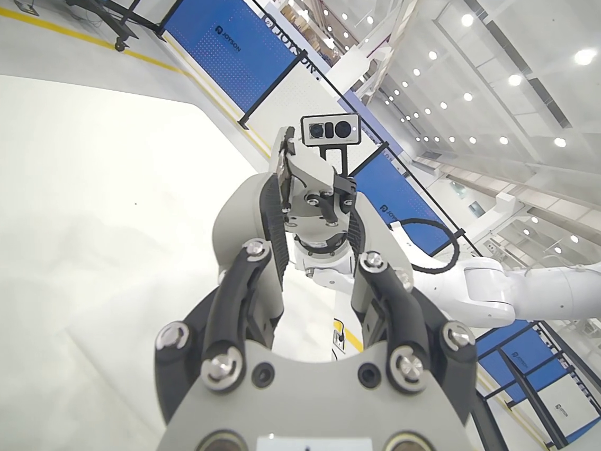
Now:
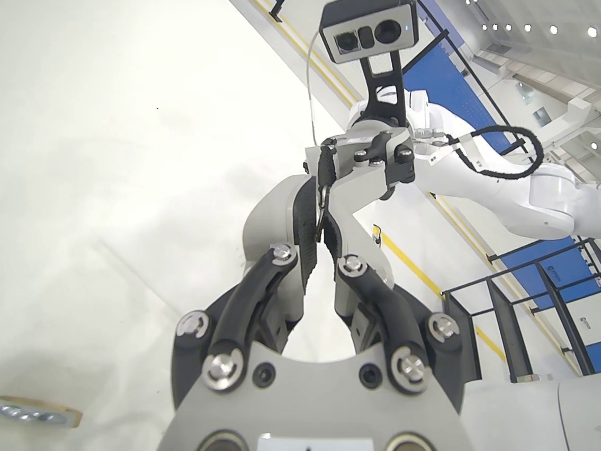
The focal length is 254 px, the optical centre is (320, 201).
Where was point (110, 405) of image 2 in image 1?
out of view
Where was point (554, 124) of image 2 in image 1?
[487, 215]
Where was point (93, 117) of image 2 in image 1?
[73, 211]
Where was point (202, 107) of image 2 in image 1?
[173, 204]
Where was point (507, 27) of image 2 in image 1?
[436, 139]
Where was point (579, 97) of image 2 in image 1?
[504, 191]
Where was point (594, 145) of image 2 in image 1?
[526, 231]
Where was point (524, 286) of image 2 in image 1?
[493, 376]
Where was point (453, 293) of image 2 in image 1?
hidden
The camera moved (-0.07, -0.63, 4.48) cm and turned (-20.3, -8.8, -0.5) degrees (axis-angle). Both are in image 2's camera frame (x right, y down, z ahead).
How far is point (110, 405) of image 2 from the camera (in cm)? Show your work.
In image 1: out of view, so can't triangulate
Depth by eye ≈ 14.9 cm
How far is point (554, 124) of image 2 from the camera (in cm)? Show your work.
In image 1: (487, 215)
Lens distortion: too large to triangulate
Depth by eye ≈ 428.9 cm
